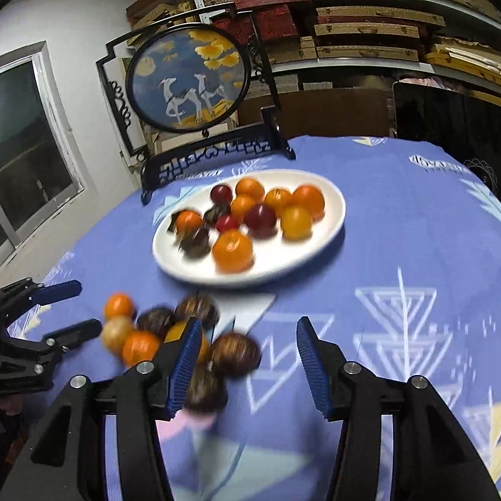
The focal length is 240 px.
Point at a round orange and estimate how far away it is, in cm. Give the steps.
Pixel: (232, 251)
Edges: (212, 253), (252, 249)
Size in the image = √((252 − 212)² + (253 − 249)²) = 40 px
True size ≈ 4.3 cm
Depth = focal length × true size ÷ size in the image = 240 × 4.3 ÷ 40 = 25.8 cm
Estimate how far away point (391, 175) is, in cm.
36.4
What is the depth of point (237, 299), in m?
0.239
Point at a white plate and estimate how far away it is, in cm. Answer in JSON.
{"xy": [277, 256], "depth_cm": 26.4}
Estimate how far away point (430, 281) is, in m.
0.189
